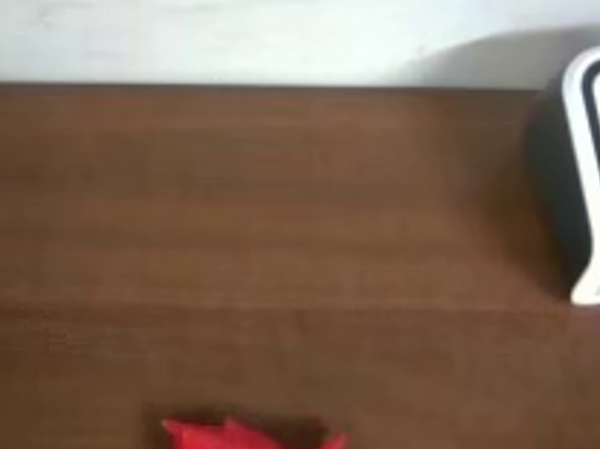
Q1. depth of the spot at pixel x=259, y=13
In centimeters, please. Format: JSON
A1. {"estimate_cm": 54.9}

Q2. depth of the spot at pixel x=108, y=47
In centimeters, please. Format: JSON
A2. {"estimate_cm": 56.6}

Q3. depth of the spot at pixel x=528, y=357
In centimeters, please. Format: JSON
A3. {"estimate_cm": 56.2}

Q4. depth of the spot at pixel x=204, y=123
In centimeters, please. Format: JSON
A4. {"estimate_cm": 59.4}

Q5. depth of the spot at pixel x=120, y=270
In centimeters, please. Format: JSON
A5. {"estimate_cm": 54.1}

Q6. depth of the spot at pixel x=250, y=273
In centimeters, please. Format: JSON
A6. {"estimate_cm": 55.4}

